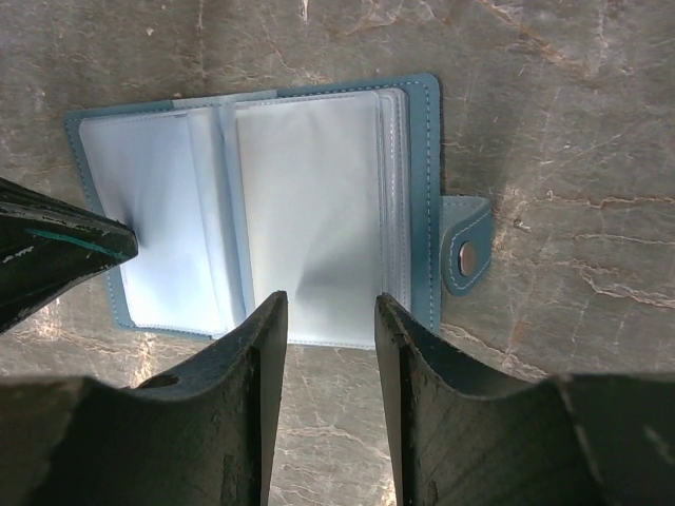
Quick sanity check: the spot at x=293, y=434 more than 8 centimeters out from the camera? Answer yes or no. Yes
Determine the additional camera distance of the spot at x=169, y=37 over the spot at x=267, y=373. 5.8 centimeters
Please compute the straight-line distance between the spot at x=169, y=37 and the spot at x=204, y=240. 8.1 centimeters
